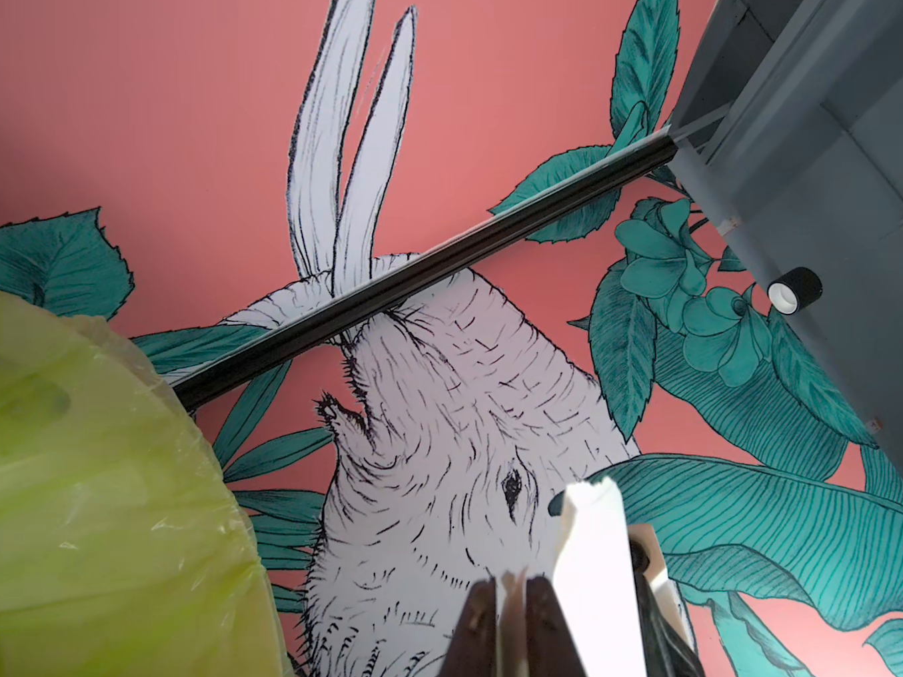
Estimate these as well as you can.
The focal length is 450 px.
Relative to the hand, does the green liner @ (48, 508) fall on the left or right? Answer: left
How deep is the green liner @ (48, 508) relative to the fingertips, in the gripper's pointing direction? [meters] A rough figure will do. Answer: 0.12 m
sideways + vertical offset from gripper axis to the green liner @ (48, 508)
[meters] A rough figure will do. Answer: left: 0.25 m, then down: 0.10 m
